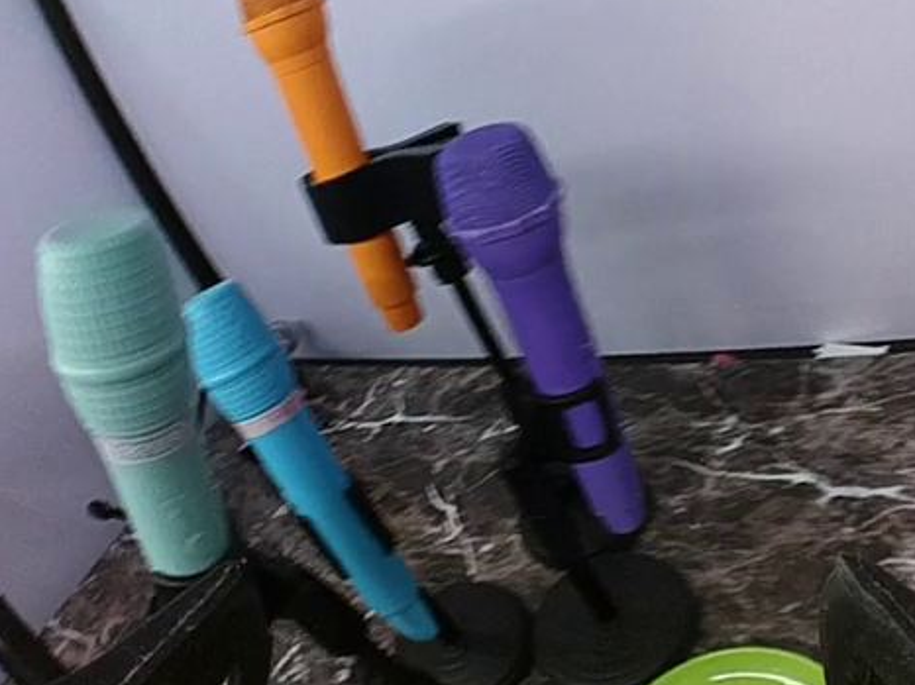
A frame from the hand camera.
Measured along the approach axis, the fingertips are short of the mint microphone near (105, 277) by 76 millimeters.
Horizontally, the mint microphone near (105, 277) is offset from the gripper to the left.
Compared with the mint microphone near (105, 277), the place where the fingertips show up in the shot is lower.
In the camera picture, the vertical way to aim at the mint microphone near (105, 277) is up.
